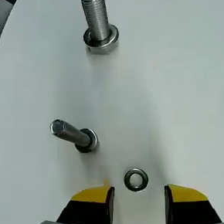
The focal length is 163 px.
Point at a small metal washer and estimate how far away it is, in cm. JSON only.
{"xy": [136, 179], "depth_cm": 12.8}
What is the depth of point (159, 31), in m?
0.174
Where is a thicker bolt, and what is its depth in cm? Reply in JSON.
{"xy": [98, 21], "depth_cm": 12.5}
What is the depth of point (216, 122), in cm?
14.2
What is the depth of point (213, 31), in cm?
17.7
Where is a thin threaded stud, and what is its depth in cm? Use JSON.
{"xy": [73, 136], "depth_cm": 9.3}
